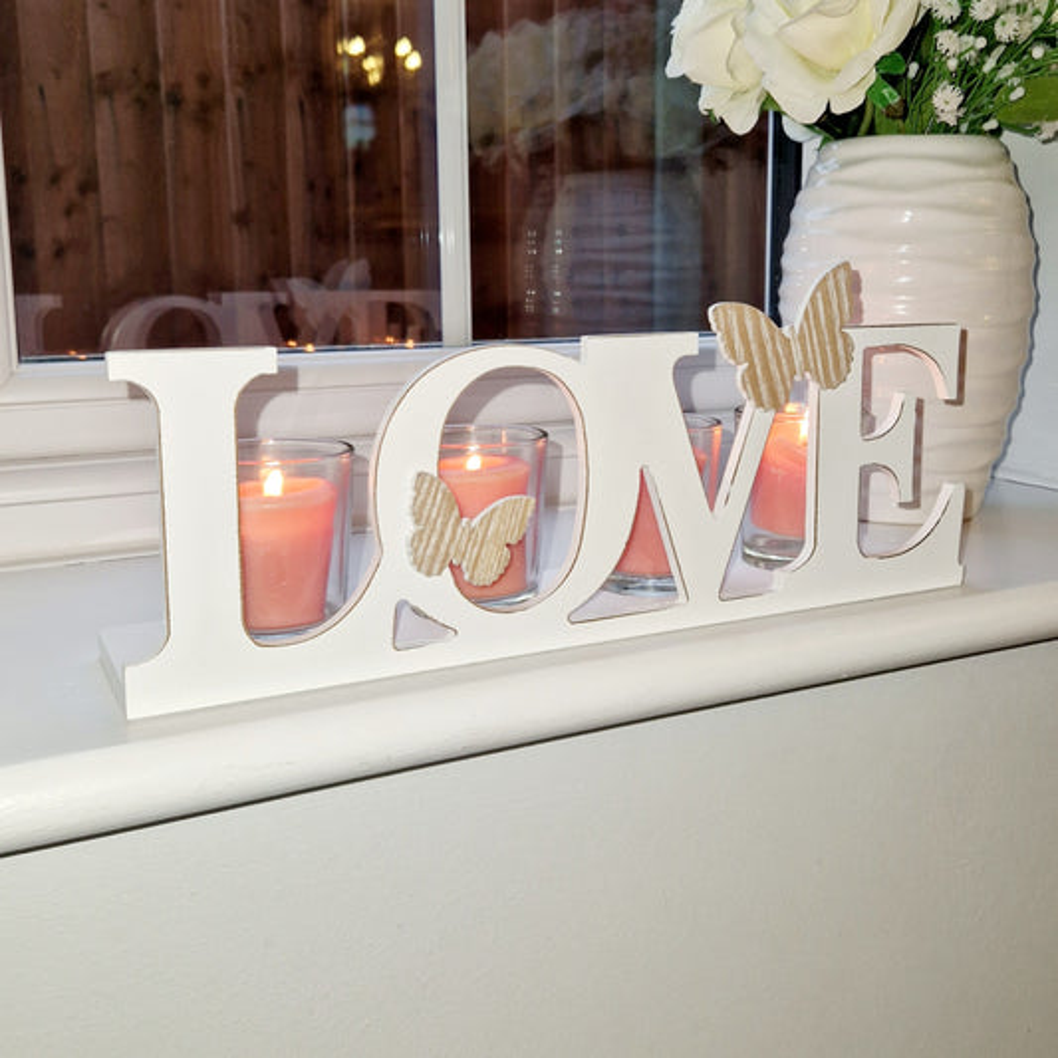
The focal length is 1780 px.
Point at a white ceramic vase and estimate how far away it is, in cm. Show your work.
Pixel: (927, 274)
Edges: (896, 139), (975, 509)
Span in pixels = √((975 - 896)² + (509 - 139)²) = 378 px
Real span ≈ 17.8 cm
Distance from the camera = focal length × real span / span in pixels = 1780 × 17.8 / 378 = 83.8 cm
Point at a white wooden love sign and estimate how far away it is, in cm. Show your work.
Pixel: (602, 521)
Edges: (167, 568), (953, 390)
Span in pixels = √((953 - 167)² + (568 - 390)²) = 806 px
Real span ≈ 29.9 cm
Distance from the camera = focal length × real span / span in pixels = 1780 × 29.9 / 806 = 66.0 cm
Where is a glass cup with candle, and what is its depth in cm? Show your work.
Pixel: (292, 532)
Edges: (286, 634), (298, 441)
Span in pixels = √((298 - 286)² + (634 - 441)²) = 193 px
Real span ≈ 7.2 cm
Distance from the camera = focal length × real span / span in pixels = 1780 × 7.2 / 193 = 66.4 cm
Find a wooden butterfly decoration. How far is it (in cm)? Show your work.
Pixel: (789, 344)
Edges: (735, 364), (850, 316)
Span in pixels = √((850 - 735)² + (364 - 316)²) = 125 px
Real span ≈ 4.8 cm
Distance from the camera = focal length × real span / span in pixels = 1780 × 4.8 / 125 = 68.4 cm
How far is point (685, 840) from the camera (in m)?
0.703
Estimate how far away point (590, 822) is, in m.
0.681
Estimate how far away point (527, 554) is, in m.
0.703
